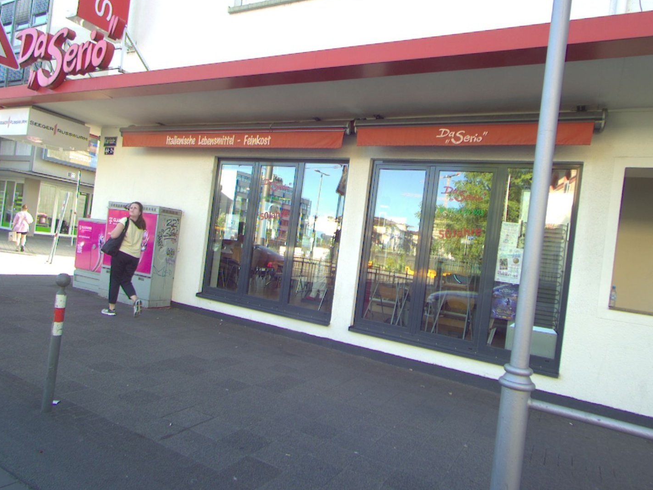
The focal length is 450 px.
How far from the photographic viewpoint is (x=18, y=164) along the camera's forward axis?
2538cm

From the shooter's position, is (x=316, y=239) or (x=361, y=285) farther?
(x=316, y=239)

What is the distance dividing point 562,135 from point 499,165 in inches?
147

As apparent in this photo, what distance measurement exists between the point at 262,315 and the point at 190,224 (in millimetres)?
2243

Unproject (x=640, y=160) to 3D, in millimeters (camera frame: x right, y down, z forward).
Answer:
(3391, -877, 4867)

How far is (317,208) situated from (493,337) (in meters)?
8.35

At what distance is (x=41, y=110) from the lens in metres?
8.75

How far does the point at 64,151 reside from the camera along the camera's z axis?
9.81 m

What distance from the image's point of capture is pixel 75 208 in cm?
2685

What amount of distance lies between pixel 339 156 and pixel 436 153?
1466 mm

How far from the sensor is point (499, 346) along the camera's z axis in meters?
6.16

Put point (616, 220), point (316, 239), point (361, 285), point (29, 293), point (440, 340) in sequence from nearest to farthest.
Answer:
1. point (616, 220)
2. point (440, 340)
3. point (361, 285)
4. point (29, 293)
5. point (316, 239)

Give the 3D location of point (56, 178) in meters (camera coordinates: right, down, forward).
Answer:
(-14.21, -3.35, 23.82)

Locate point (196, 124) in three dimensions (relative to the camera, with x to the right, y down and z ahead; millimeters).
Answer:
(-2337, -2084, 8154)

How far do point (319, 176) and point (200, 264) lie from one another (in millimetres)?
7655

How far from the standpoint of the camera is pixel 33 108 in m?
8.61

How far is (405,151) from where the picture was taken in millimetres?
6190

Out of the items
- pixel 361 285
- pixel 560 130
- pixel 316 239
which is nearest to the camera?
pixel 560 130

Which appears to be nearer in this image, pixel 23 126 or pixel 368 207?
pixel 368 207

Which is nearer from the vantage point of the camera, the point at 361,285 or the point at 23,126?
the point at 361,285

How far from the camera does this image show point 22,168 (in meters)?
25.2

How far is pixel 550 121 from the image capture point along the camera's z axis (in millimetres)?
2008

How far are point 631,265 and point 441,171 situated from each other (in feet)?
10.5
